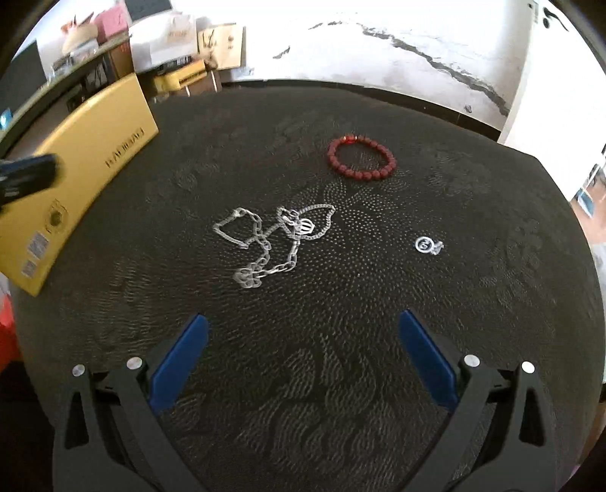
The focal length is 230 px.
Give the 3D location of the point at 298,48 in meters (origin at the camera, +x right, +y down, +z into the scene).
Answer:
(-0.037, -1.251, 1.054)

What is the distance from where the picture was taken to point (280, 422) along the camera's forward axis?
95 millimetres

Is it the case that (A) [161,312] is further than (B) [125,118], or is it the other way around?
(B) [125,118]

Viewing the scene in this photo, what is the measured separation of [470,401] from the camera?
45 mm

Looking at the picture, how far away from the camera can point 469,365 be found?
6.1 cm

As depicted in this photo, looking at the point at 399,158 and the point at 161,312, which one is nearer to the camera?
the point at 161,312

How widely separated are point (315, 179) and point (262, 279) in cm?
9.4

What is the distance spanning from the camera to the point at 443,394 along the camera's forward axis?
0.060 m

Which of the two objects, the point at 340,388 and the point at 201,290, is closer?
the point at 340,388

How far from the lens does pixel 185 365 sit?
8.1 cm

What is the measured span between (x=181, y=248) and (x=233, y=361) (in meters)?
0.092

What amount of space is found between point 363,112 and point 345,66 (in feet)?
4.117

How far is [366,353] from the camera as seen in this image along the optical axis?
0.373 ft

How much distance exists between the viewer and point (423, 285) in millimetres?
132

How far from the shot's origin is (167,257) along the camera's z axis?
0.502 ft

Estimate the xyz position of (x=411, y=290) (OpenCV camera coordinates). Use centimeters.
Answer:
(6.6, 2.6, 13.1)

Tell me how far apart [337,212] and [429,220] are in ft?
0.237

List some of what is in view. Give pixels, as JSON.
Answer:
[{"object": "tangled silver chain necklace", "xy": [275, 242]}]
